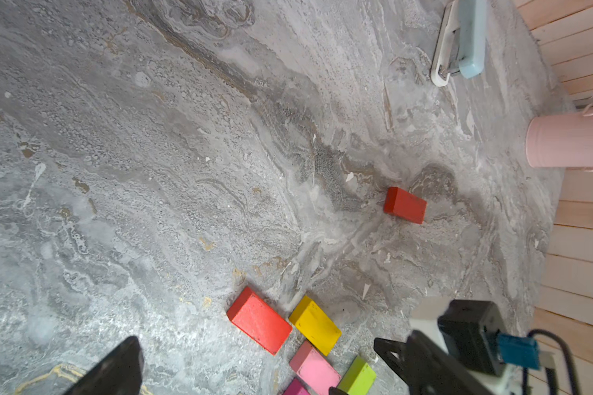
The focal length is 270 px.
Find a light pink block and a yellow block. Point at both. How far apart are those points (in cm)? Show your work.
Light pink block: pixel (308, 363), depth: about 26.9 cm
Yellow block: pixel (308, 317), depth: about 26.5 cm
Offset in the image plane: about 4.5 cm
Depth offset = 26.9 - 26.5 = 0.4 cm
Straight-line distance = sqrt(offset in the image plane^2 + depth offset^2) = sqrt(4.5^2 + 0.4^2) = 4.5 cm
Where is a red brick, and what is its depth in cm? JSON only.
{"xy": [253, 315], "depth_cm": 23.4}
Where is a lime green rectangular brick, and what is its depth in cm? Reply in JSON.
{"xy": [358, 379], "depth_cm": 30.2}
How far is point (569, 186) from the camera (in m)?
0.600
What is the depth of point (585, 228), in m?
0.570
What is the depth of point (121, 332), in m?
0.199
